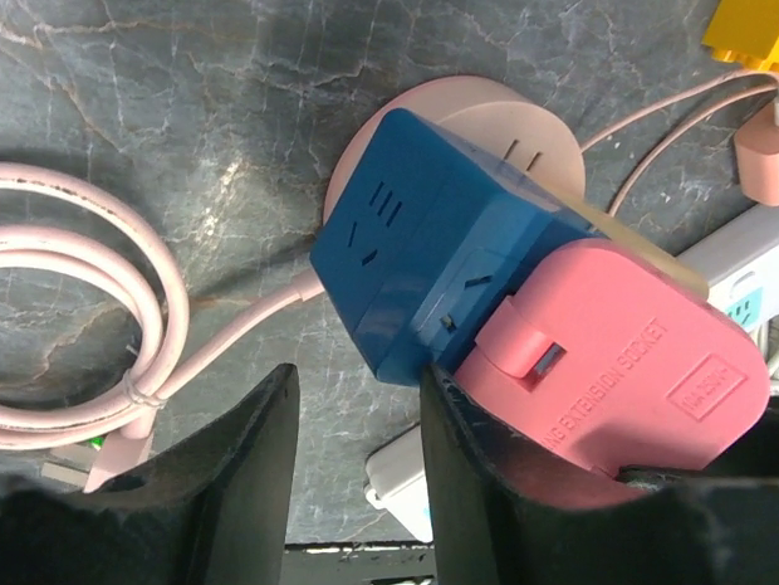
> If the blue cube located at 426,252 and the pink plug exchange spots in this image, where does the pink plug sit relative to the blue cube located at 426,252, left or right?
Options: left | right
left
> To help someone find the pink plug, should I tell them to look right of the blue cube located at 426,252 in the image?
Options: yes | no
yes
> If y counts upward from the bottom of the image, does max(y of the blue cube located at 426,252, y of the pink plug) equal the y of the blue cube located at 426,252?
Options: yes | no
yes
